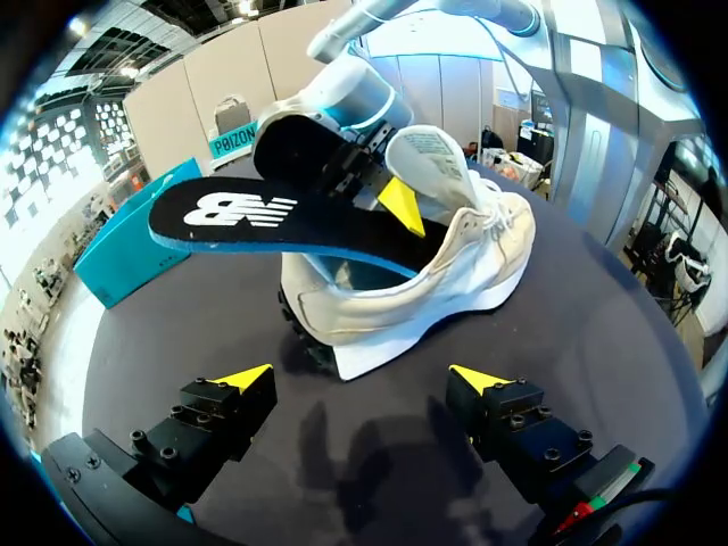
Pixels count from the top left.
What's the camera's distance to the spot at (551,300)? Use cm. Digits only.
20.5
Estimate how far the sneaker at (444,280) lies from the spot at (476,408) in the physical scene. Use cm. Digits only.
10.4
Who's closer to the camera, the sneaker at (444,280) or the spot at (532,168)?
sneaker at (444,280)
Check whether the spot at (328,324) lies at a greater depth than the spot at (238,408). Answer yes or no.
Yes.
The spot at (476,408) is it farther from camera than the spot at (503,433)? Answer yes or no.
Yes.
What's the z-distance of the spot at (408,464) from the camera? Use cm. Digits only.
13.5
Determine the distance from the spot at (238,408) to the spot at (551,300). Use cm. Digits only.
28.8
